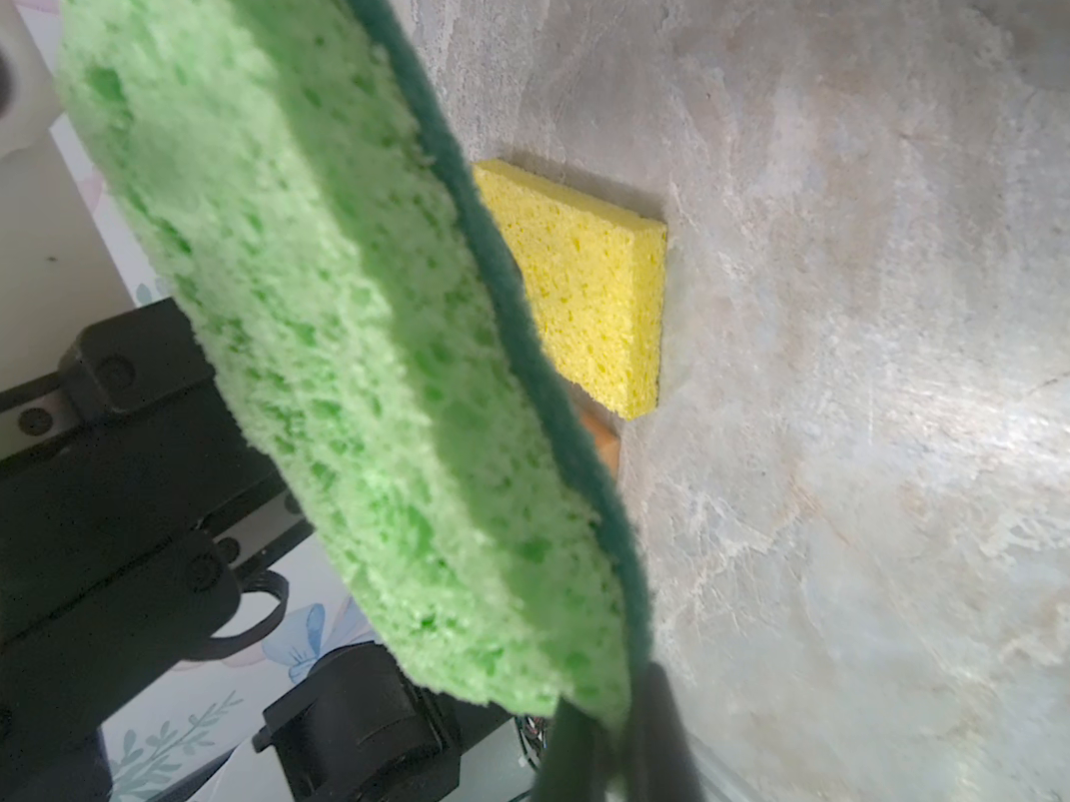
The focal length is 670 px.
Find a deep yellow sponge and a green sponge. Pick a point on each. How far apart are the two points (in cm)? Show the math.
Deep yellow sponge: pixel (590, 252), depth: about 26.4 cm
Green sponge: pixel (244, 81), depth: about 7.1 cm
Gap across the image: about 2.9 cm
Depth gap = 26.4 - 7.1 = 19.3 cm
Total distance = sqrt(gap across the image^2 + depth gap^2) = sqrt(2.9^2 + 19.3^2) = 19.5 cm
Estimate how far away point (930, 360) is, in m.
0.184
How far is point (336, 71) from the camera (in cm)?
7.1
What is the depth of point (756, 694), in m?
0.280
